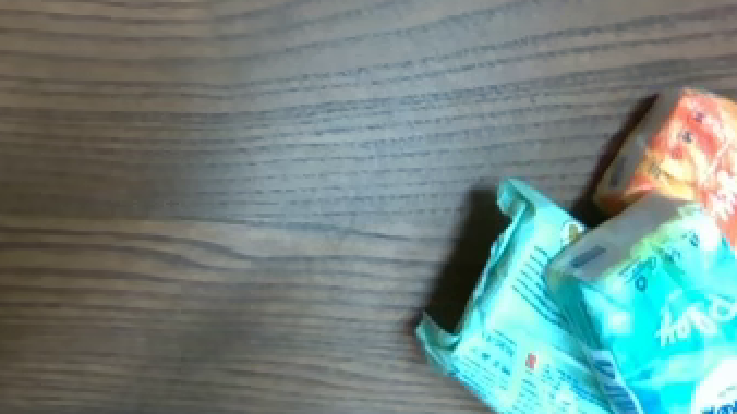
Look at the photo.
Measure how far the surface at (563, 99) and the surface at (565, 81) are from each other. Measure in cm.
Looks like 0.7 cm.
What's the depth of the surface at (393, 290) in this frame? Measure in cm.
Close to 27.6 cm.
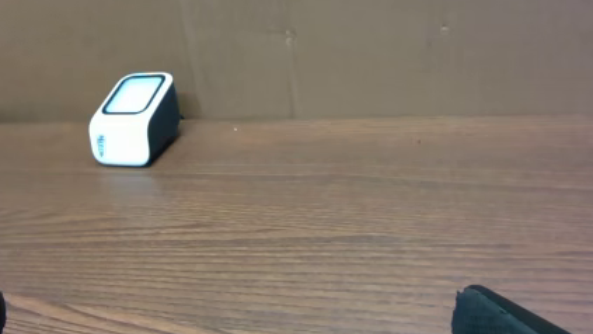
Measure how far the surface at (348, 42) and the surface at (407, 143) are from each other. Measure in cm.
Looks like 15.0 cm.
What's the depth of the surface at (438, 192) in this frame? Measure in cm.
Close to 46.0 cm.
